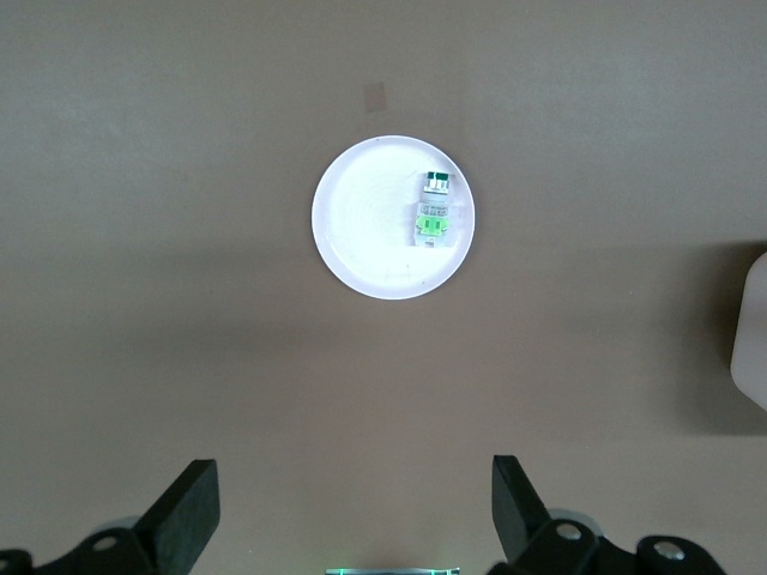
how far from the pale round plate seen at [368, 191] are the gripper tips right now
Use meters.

0.410 m

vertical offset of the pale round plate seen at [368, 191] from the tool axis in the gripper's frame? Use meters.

up 0.146 m

